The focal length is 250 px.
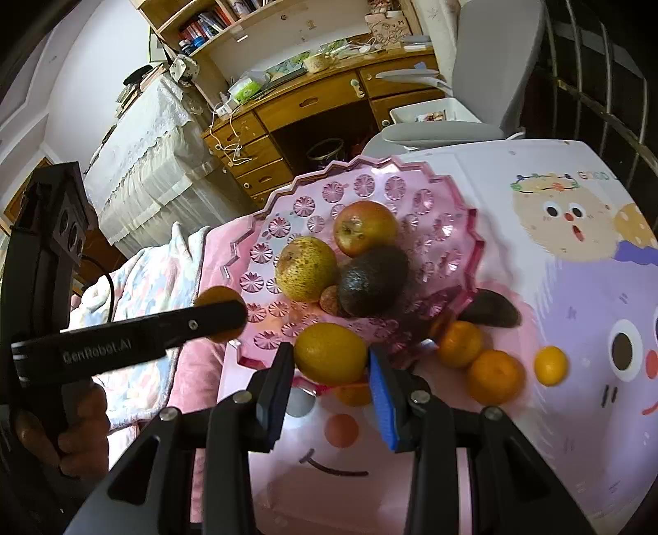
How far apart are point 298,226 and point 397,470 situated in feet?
0.997

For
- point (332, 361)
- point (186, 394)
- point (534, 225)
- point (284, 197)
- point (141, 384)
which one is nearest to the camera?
point (332, 361)

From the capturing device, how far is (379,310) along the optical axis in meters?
0.222

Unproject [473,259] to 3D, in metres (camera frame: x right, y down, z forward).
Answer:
(0.110, -0.018, 0.170)

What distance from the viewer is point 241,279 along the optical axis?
11.27 inches

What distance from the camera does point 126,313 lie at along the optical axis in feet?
2.589

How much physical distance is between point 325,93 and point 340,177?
0.845 meters

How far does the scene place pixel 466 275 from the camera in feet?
0.552

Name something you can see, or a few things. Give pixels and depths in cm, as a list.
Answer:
- yellow citrus [330,353]: 10.8 cm

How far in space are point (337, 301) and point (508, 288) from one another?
0.581 ft

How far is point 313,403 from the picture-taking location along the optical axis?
233 millimetres

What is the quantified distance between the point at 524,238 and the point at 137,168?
1.840 m

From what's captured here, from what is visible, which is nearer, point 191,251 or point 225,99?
point 191,251

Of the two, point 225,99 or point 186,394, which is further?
point 225,99

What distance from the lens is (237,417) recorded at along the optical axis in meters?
0.069

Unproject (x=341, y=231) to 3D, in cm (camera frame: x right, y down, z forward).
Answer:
(1.2, -5.6, 26.4)

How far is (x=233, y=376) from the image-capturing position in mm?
286

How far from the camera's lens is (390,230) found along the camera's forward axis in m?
0.243
